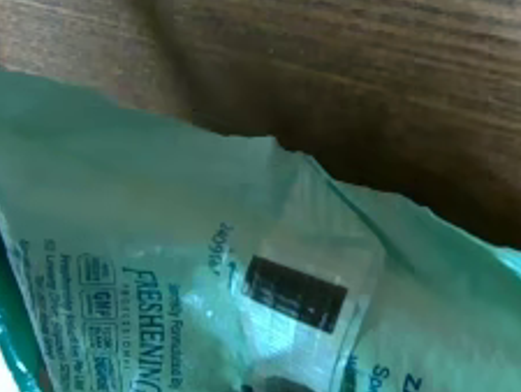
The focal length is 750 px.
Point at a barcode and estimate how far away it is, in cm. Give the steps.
Location: (295, 293)
Endpoints: (247, 276), (338, 310)
Apparent size = sqrt((338 - 247)**2 + (310 - 276)**2) = 97 px
Real size ~ 1.1 cm
Depth = focal length * real size / apparent size = 750 * 1.1 / 97 = 8.5 cm
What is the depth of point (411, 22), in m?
0.088
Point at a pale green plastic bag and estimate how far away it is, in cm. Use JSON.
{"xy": [223, 272], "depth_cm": 8.9}
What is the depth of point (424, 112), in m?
0.092
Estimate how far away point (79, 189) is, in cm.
9.3
